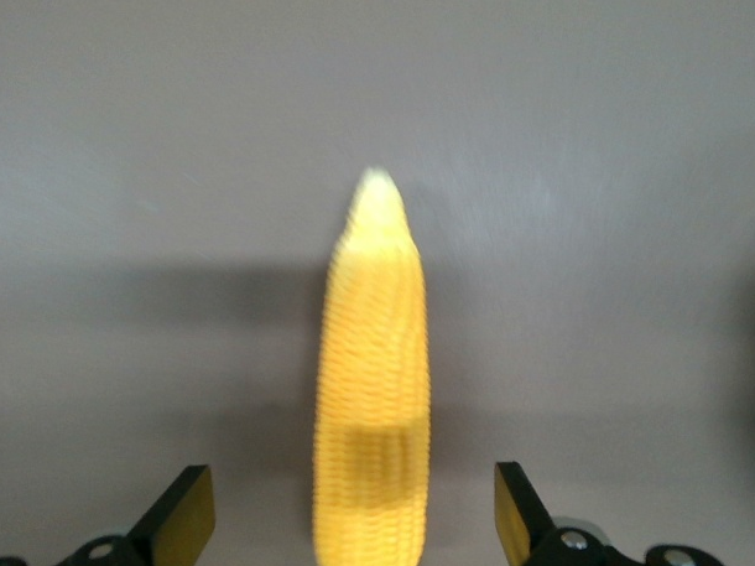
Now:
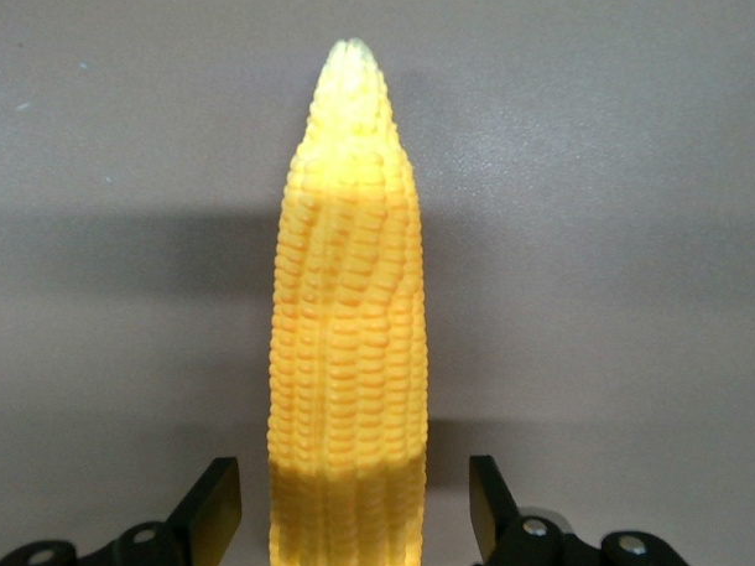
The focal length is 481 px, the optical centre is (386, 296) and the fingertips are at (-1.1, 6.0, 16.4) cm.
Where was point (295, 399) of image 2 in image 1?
[340, 409]
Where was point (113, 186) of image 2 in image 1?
[202, 255]
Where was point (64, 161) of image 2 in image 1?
[170, 240]
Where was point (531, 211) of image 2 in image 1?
[504, 273]
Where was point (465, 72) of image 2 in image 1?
[455, 185]
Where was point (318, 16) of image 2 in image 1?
[352, 145]
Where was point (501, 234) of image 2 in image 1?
[482, 289]
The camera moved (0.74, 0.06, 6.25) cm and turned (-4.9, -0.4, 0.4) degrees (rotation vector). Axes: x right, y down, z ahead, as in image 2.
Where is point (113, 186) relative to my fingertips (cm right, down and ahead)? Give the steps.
Same point in image 1: (202, 255)
Lens distortion: small
Without the rotation = (202, 255) rotated by (4.9, 0.4, -0.4) degrees = (203, 215)
Disparity in x = 203 - 113 = 90 px
Pixels from centre = 203 - 386 = -183 px
Depth = (focal length · move right - pixels from centre · move ahead) / disparity = (481 · 0.74 - (-183) · 6.25) / 90 = (355.94 - (-1143.75)) / 90 = 1499.69 / 90 = 16.7 cm
Right of the camera = (x - centre x) · depth / focal length = (113 - 386) · 16.7 / 481 = -9.5 cm
Down from the camera = (y - centre y) · depth / focal length = (186 - 296) · 16.7 / 481 = -3.8 cm
From the fingertips = (right, down, depth) - fingertips = (-9.5, -3.8, 16.7) - (-1.1, 6.0, 16.4) = (-8.4, -9.8, 0.3) cm
If I closed now, would that point be between the fingertips? no
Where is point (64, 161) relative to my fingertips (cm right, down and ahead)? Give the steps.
Same point in image 1: (170, 240)
Lens distortion: small
Without the rotation = (170, 240) rotated by (4.9, 0.4, -0.4) degrees = (171, 200)
Disparity in x = 171 - 64 = 107 px
Pixels from centre = 171 - 386 = -215 px
Depth = (focal length · move right - pixels from centre · move ahead) / disparity = (481 · 0.74 - (-215) · 6.25) / 107 = (355.94 - (-1343.75)) / 107 = 1699.69 / 107 = 15.9 cm
Right of the camera ≈ -10.8 cm
Down from the camera ≈ -4.5 cm
From the fingertips = (right, down, depth) - fingertips = (-10.8, -4.5, 15.9) - (-1.1, 6.0, 16.4) = (-9.7, -10.5, -0.5) cm
If I closed now, would that point be between the fingertips? no
